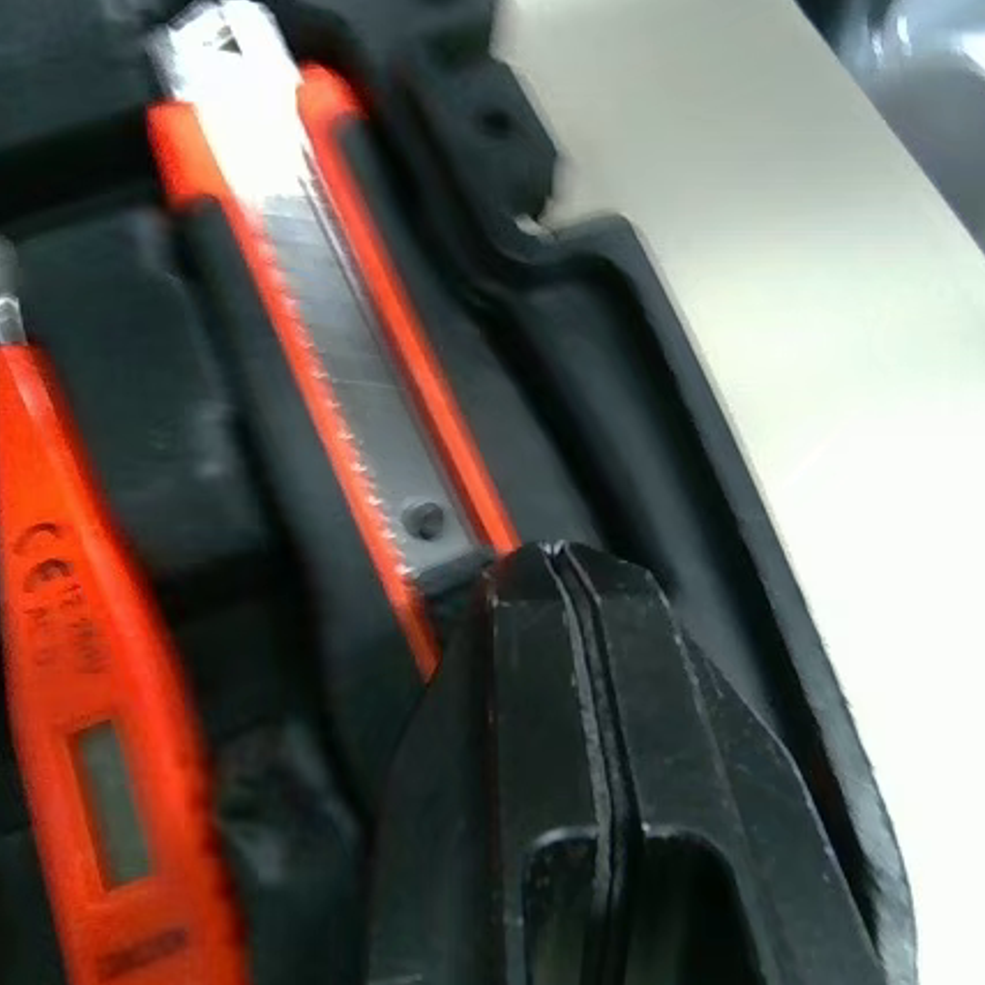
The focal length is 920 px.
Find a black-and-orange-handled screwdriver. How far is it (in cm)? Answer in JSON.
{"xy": [107, 746], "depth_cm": 9.5}
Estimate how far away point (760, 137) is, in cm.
14.9
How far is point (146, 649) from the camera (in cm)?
9.9
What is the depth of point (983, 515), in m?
0.124
